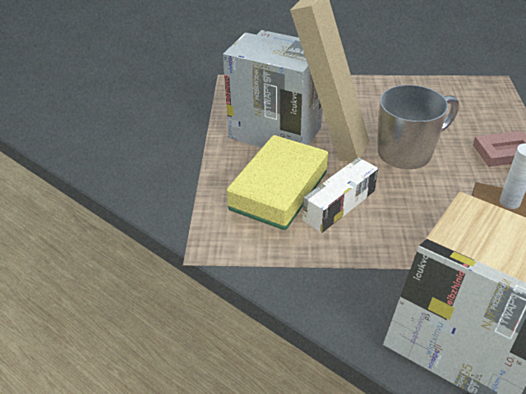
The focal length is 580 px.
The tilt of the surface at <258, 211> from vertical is 1°.
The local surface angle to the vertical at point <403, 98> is 2°.
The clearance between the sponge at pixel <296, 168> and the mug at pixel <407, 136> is 6.9 cm.
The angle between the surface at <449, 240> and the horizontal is 0°.
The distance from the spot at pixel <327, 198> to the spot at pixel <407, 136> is 12.9 cm.
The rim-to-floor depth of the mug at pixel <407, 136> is 6.8 cm.
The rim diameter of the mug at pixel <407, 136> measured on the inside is 7.4 cm.
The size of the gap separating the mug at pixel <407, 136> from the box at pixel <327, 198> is 4.7 cm.
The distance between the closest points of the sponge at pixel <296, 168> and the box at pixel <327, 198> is 0.9 cm.
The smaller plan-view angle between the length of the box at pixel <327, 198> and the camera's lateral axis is 45°.
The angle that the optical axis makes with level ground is 42°.
